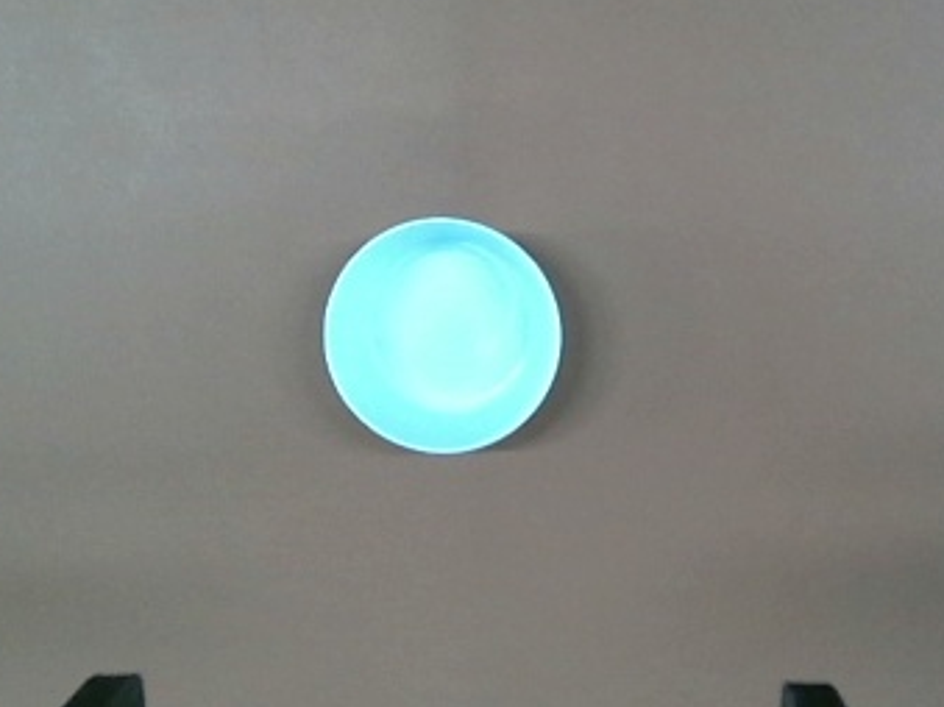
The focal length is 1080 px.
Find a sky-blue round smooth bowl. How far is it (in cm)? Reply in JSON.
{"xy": [441, 332], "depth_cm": 58.1}
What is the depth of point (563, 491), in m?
0.59
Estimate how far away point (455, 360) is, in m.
0.58
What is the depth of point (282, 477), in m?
0.60
